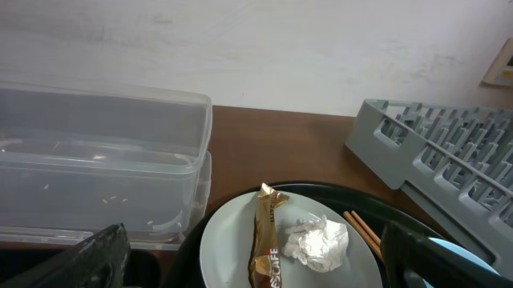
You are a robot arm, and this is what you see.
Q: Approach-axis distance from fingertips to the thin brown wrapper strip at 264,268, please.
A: About 0.096 m
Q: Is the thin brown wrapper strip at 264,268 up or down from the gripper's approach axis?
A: Down
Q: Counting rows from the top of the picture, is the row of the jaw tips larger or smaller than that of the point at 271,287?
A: Smaller
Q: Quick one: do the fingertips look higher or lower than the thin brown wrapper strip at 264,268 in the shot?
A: Higher
